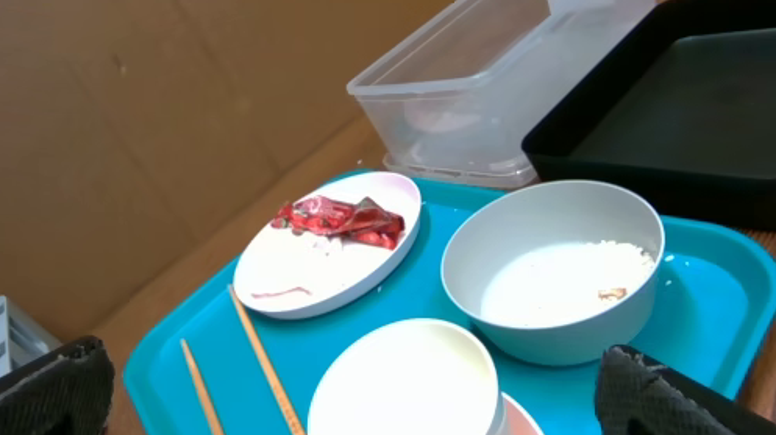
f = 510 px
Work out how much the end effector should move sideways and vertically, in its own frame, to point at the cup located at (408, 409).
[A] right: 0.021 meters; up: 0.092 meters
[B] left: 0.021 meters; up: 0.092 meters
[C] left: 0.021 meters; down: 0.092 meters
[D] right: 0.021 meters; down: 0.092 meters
[D]
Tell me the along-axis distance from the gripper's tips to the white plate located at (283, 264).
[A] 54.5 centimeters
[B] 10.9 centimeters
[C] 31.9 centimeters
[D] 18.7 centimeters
[C]
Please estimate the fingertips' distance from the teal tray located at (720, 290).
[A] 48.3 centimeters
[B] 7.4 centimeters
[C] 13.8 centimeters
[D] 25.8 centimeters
[D]
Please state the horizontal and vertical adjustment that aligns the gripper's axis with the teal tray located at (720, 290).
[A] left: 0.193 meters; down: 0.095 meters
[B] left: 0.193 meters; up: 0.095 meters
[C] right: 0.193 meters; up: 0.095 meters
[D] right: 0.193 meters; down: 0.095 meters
[D]
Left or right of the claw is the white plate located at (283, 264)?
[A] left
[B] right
[A]
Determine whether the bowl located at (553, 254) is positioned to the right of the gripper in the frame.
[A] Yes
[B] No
[A]
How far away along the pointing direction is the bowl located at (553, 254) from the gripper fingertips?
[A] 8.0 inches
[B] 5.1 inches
[A]
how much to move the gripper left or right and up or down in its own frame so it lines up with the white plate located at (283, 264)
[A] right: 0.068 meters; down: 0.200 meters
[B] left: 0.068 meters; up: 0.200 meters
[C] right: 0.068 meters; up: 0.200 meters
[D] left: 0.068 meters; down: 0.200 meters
[D]
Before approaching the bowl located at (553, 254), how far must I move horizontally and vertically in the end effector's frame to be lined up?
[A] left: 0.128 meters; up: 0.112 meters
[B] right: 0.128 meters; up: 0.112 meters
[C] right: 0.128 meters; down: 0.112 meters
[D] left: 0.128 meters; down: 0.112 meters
[C]
